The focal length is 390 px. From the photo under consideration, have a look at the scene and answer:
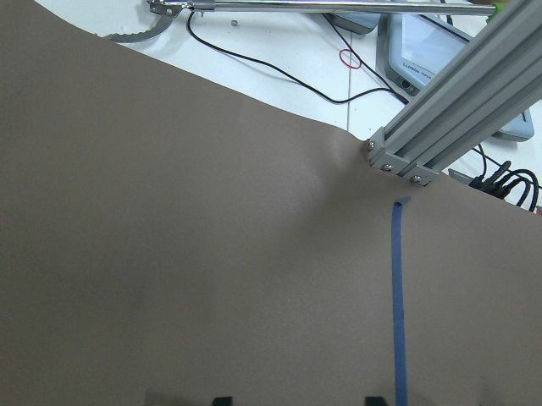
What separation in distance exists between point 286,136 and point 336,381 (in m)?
0.202

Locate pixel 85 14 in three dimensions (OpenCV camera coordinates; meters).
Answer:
(-0.223, -0.228, 0.469)

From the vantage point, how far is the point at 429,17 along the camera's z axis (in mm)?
733

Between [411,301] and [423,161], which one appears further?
[423,161]

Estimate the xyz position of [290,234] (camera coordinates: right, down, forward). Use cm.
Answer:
(1.4, 2.3, 30.4)

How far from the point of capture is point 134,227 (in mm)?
261

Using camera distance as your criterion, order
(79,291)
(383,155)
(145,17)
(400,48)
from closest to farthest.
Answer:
(79,291), (383,155), (145,17), (400,48)

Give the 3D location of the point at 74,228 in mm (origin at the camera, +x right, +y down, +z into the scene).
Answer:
(-123, 15, 245)

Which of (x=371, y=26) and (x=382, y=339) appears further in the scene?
(x=371, y=26)

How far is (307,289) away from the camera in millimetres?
287

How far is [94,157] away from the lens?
27.3 centimetres

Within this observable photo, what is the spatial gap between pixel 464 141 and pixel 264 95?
27.4 centimetres

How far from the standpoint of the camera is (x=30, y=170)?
0.252 m

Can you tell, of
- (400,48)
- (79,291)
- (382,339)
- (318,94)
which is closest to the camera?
(79,291)

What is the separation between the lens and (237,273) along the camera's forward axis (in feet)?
0.894

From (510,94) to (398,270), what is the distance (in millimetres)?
156

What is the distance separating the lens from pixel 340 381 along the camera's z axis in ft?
0.869

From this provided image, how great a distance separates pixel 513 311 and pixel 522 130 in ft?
1.425

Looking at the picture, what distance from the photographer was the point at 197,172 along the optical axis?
0.299m

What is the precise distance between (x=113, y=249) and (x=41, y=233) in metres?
0.042

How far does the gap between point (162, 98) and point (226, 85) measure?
199 mm

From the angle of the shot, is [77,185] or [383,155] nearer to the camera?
[77,185]

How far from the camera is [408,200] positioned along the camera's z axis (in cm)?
37.1
